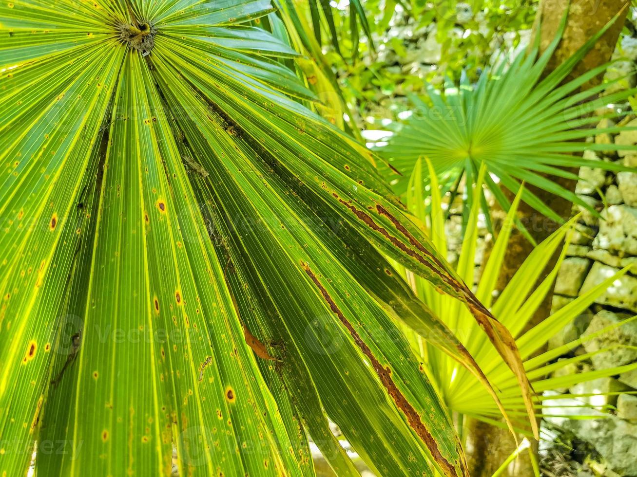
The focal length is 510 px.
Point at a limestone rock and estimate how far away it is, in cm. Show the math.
Position in the image: (599, 391)
Endpoints: (570, 392), (627, 389)
Size in pixels = √((627 − 570)² + (392 − 389)²) = 57 px
Actual size ≈ 17.0 cm
Depth = focal length × actual size ÷ size in pixels = 510 × 17.0 ÷ 57 = 152.1 cm
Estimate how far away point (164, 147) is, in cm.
29.3
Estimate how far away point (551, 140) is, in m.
0.61
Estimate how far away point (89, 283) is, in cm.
25.3
